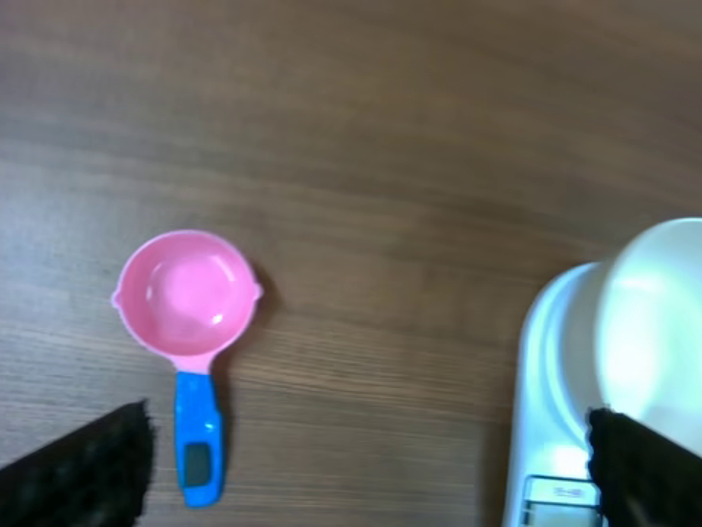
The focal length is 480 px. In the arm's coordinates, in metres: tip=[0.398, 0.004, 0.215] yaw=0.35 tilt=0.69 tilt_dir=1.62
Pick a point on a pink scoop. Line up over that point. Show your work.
Pink scoop: at (186, 294)
Where the gripper would land: (295, 380)
Gap right in the picture ≈ -0.070 m
Gap up in the picture ≈ 0.052 m
Picture right, in the arm's axes = (cos(yaw), sin(yaw)) = (cos(0.35), sin(0.35)) = (0.939, 0.343)
Picture up, in the arm's axes = (-sin(yaw), cos(yaw)) = (-0.343, 0.939)
Move = gap right * picture right + gap up * picture up = -0.070 * (0.939, 0.343) + 0.052 * (-0.343, 0.939) = (-0.084, 0.025) m
Target = tip + move = (0.398, 0.004) + (-0.084, 0.025) = (0.314, 0.029) m
Distance to move = sqrt((-0.084)^2 + 0.025^2) = 0.088 m
Already lined up (within 0.02 m)? 0.088 >= 0.02, so no
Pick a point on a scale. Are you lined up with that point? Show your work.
Scale: at (553, 495)
Where the gripper would land: (295, 380)
Gap right in the picture ≈ 0.175 m
Gap up in the picture ≈ -0.075 m
Picture right, in the arm's axes = (cos(yaw), sin(yaw)) = (cos(0.35), sin(0.35)) = (0.939, 0.343)
Picture up, in the arm's axes = (-sin(yaw), cos(yaw)) = (-0.343, 0.939)
Move = gap right * picture right + gap up * picture up = 0.175 * (0.939, 0.343) + (-0.075) * (-0.343, 0.939) = (0.190, -0.010) m
Target = tip + move = (0.398, 0.004) + (0.190, -0.010) = (0.588, -0.006) m
Distance to move = sqrt(0.190^2 + (-0.010)^2) = 0.190 m
Lined up (within 0.02 m)? 0.190 >= 0.02, so no
